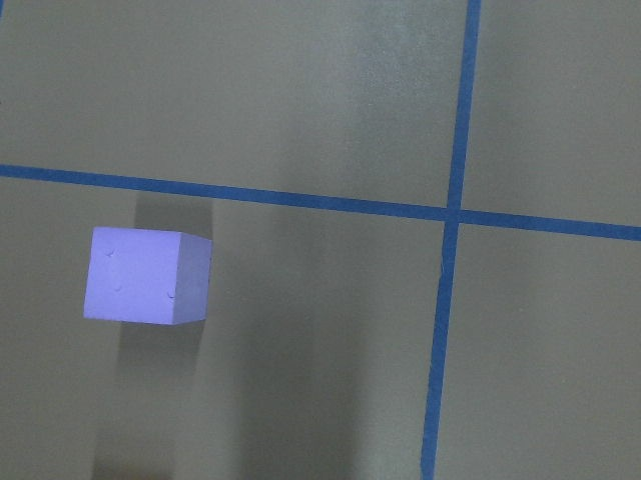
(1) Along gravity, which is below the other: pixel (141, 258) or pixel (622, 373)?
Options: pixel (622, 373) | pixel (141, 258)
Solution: pixel (622, 373)
